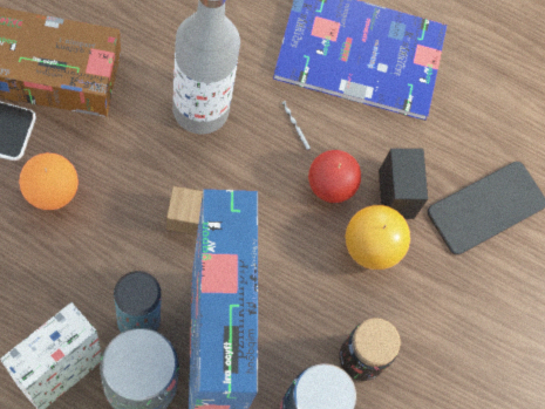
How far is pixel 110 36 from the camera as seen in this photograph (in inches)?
53.88

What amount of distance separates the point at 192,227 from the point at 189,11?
32.8 centimetres

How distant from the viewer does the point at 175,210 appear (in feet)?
4.325

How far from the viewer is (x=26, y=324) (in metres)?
1.293

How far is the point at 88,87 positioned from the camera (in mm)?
1340

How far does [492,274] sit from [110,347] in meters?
0.521

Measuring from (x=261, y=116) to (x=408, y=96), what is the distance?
0.205 meters

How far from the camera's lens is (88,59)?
1354 mm

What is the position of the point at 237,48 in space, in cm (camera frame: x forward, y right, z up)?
(124.2, -4.1, 18.4)

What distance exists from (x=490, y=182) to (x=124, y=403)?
58.1 centimetres

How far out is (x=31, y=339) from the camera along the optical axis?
112.8 centimetres

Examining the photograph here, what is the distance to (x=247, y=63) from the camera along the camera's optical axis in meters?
1.450

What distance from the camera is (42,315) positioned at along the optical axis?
51.14 inches

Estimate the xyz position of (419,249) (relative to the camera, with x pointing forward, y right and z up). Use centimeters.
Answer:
(138.3, 19.4, -5.9)

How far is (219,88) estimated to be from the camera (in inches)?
50.76

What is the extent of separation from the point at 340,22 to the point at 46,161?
458mm

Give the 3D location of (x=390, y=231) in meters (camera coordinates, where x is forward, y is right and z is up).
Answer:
(1.306, 0.148, -0.034)
